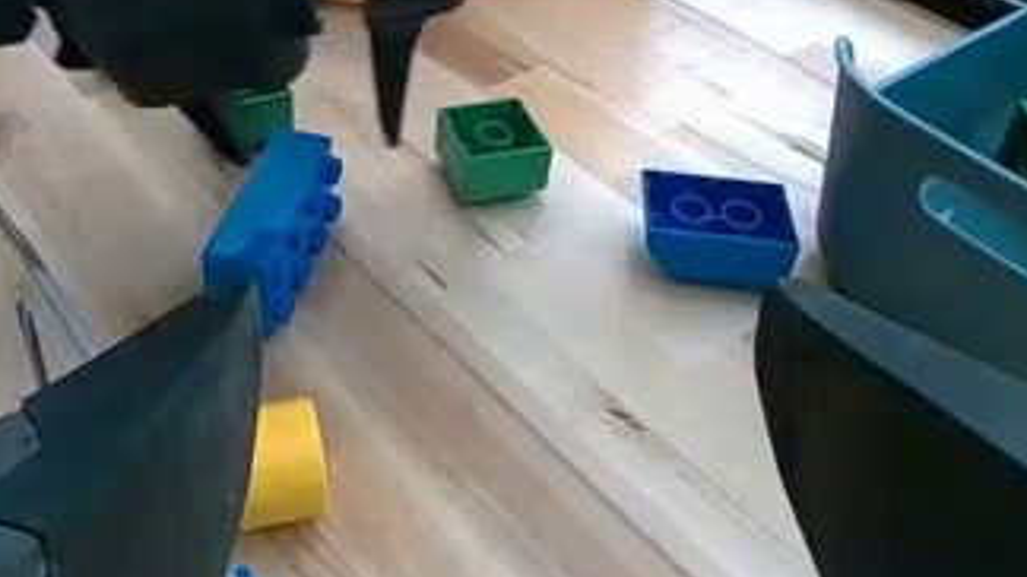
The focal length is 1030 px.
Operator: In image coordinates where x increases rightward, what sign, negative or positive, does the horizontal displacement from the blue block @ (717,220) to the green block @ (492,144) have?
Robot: negative
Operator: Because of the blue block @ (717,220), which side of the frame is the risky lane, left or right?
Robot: right
